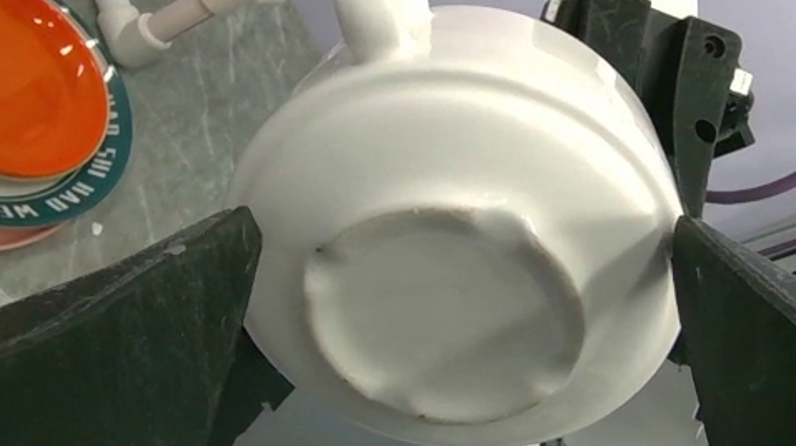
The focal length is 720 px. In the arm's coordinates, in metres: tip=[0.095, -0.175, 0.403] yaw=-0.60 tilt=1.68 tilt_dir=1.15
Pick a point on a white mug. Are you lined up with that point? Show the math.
White mug: pixel (455, 190)
Where the gripper would land, going straight down: (461, 228)
Error right in the image: about -0.011 m
Error up in the image: about -0.003 m
Image right, in the arm's axes = (cos(yaw), sin(yaw)) = (cos(-0.60), sin(-0.60)) = (0.825, -0.565)
Image up, in the arm's axes = (-sin(yaw), cos(yaw)) = (0.565, 0.825)
Move = error right * image right + error up * image up = -0.011 * (0.825, -0.565) + (-0.003) * (0.565, 0.825) = (-0.011, 0.004) m
Target = tip + move = (0.095, -0.175) + (-0.011, 0.004) = (0.084, -0.171) m
Distance to move = sqrt((-0.011)^2 + 0.004^2) = 0.012 m
Lined up (within 0.02 m)? 0.012 < 0.02, so yes
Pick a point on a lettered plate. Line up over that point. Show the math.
Lettered plate: pixel (34, 205)
Where the gripper would land, going straight down: (461, 228)
Error right in the image: about 0.025 m (as if seen from straight overhead; perspective puts the point's pixel left of the landing spot)
Error up in the image: about 0.229 m
Image right, in the arm's axes = (cos(yaw), sin(yaw)) = (cos(-0.60), sin(-0.60)) = (0.825, -0.565)
Image up, in the arm's axes = (-sin(yaw), cos(yaw)) = (0.565, 0.825)
Move = error right * image right + error up * image up = 0.025 * (0.825, -0.565) + 0.229 * (0.565, 0.825) = (0.150, 0.175) m
Target = tip + move = (0.095, -0.175) + (0.150, 0.175) = (0.245, 0.000) m
Distance to move = sqrt(0.150^2 + 0.175^2) = 0.230 m
Already lined up (within 0.02 m)? 0.230 >= 0.02, so no
